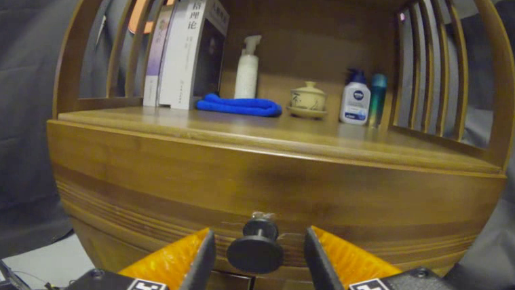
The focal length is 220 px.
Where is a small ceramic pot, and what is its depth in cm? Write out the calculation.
Pixel: (307, 97)
Opposite edges: (291, 93), (326, 97)
Apparent size = √((326 − 291)² + (97 − 93)²) = 35 px
Physical size ≈ 6.6 cm
Depth = focal length × physical size ÷ apparent size = 220 × 6.6 ÷ 35 = 41.5 cm
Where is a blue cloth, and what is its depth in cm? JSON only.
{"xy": [262, 107], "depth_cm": 35.3}
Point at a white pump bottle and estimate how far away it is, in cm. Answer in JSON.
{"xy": [247, 68], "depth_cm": 42.4}
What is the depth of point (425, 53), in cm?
30.0
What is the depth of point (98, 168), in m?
0.159
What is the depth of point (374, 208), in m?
0.140
